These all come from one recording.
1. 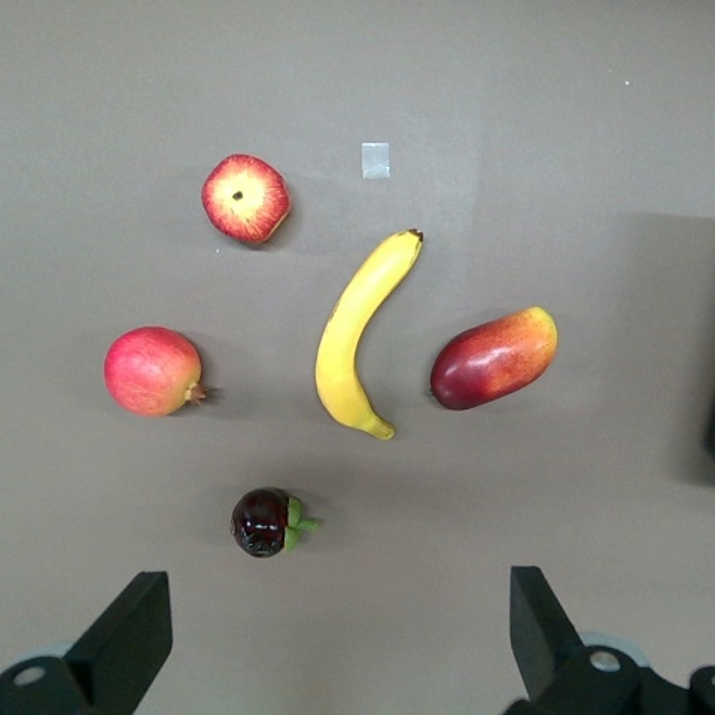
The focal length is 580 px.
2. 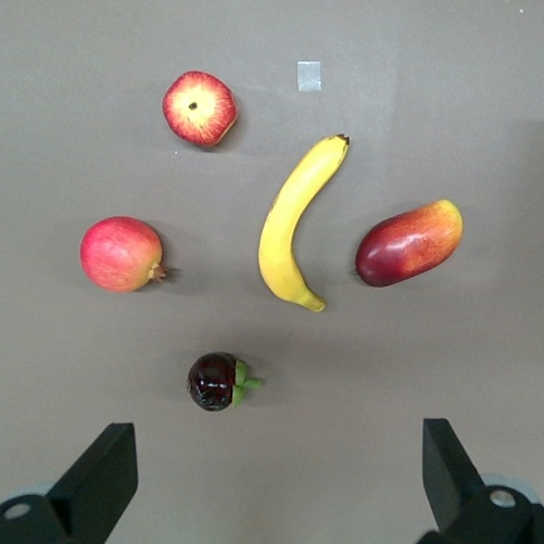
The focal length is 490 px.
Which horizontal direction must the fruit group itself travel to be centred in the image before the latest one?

Right

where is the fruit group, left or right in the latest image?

Left

